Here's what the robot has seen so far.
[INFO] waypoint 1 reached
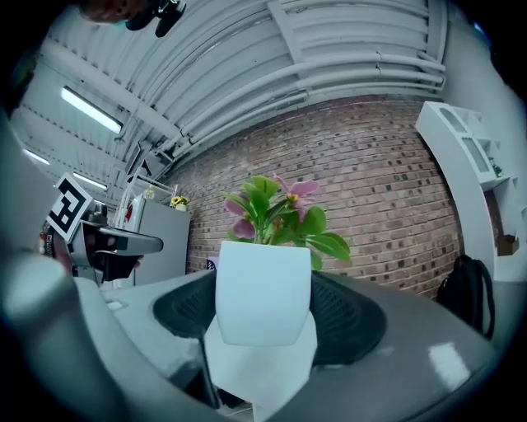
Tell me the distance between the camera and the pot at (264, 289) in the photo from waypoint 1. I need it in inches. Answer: 2.7 inches
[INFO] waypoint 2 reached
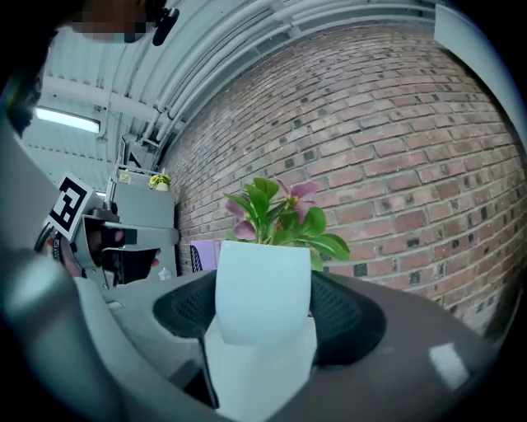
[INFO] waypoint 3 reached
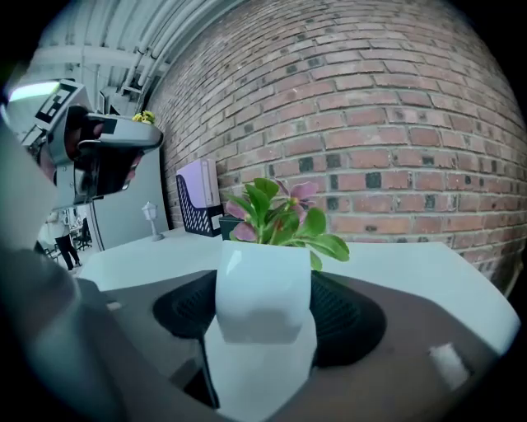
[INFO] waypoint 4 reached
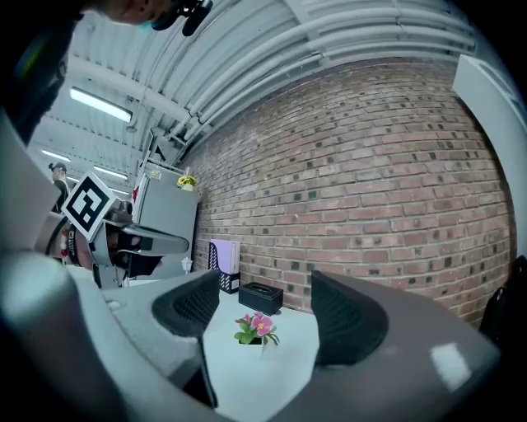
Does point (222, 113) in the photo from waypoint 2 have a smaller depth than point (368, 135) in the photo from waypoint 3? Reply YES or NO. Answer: NO
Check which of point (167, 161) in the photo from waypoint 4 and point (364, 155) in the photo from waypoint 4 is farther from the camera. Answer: point (167, 161) in the photo from waypoint 4
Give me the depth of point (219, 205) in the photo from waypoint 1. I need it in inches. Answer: 46.2 inches
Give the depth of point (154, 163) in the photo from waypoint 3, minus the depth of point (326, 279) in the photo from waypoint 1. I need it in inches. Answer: 25.2 inches
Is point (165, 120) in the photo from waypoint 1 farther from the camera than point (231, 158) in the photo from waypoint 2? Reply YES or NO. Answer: YES
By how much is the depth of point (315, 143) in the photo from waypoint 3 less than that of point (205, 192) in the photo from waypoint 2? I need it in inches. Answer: 18.4 inches
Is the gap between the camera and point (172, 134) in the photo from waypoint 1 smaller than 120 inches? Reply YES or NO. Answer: YES
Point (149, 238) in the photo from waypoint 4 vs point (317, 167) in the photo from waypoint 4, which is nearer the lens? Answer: point (149, 238) in the photo from waypoint 4
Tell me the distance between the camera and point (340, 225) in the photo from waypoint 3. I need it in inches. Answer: 12.7 inches
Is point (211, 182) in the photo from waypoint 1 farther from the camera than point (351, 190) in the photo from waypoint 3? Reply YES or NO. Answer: YES
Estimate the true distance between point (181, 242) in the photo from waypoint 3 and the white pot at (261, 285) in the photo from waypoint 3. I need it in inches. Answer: 20.5 inches
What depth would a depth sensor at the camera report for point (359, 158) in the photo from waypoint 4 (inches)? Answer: 19.5 inches
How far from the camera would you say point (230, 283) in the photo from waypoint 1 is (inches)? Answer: 2.6 inches
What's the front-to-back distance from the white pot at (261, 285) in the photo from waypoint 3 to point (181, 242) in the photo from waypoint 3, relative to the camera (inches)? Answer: 15.2 inches
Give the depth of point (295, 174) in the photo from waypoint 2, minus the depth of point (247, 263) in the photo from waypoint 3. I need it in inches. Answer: 15.0 inches
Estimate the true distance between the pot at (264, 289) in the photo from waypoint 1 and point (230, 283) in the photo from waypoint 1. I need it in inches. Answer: 0.8 inches
